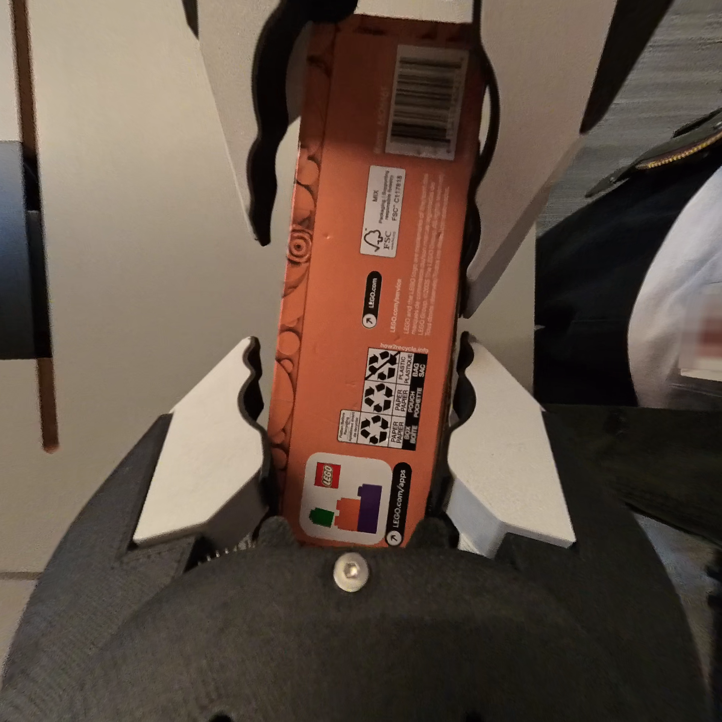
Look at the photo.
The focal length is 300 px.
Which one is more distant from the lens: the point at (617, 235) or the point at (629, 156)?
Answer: The point at (629, 156)
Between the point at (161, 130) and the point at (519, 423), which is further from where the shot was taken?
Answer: The point at (161, 130)
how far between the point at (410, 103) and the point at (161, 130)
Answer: 403mm
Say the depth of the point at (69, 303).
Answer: 367mm
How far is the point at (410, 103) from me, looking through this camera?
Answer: 97mm
